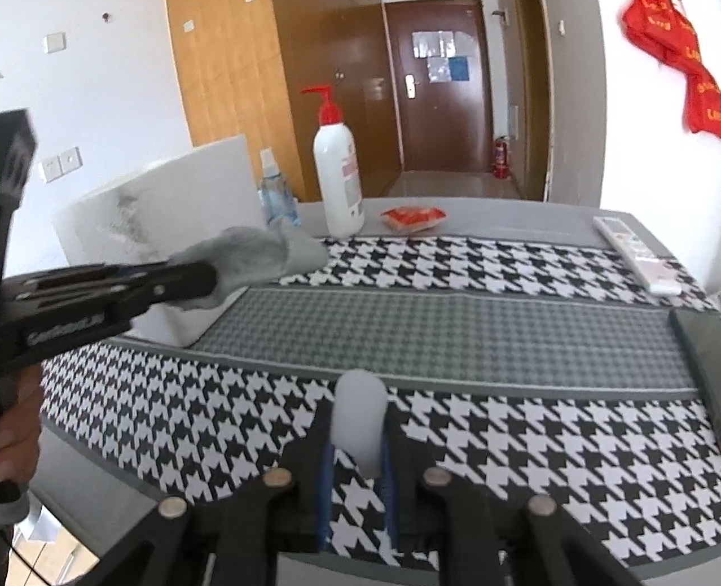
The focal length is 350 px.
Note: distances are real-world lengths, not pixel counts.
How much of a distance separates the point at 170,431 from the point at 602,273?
1.432 ft

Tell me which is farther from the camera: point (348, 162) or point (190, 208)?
point (348, 162)

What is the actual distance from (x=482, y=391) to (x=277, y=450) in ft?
0.45

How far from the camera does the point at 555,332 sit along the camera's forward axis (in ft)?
0.81

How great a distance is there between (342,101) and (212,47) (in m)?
0.91

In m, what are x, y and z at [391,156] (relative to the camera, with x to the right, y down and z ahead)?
(0.312, -1.363, 3.256)

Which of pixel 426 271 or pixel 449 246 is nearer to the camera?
pixel 426 271

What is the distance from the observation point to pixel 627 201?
40.65 inches

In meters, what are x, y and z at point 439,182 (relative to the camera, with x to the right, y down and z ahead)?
(0.794, -1.127, 3.327)

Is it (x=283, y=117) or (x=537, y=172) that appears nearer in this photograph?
(x=283, y=117)

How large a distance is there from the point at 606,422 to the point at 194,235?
35.5 cm

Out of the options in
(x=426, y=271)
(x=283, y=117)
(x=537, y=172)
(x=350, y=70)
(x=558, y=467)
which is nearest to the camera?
(x=558, y=467)

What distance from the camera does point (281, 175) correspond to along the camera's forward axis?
462mm

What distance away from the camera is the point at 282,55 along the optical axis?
47.63 inches

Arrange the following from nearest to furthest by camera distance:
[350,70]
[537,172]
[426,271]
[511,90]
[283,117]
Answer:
[426,271] < [283,117] < [350,70] < [537,172] < [511,90]

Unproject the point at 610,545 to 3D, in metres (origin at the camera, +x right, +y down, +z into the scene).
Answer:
(0.130, 0.124, 0.105)

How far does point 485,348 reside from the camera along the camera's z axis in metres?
0.24

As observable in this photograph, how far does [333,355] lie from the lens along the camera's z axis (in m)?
0.26

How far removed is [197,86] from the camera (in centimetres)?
133.0

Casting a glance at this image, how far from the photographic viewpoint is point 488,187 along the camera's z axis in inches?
121.01

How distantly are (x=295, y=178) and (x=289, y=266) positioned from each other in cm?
144.7

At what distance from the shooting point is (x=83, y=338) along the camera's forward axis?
10.0 centimetres

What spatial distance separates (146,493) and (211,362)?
0.13 meters
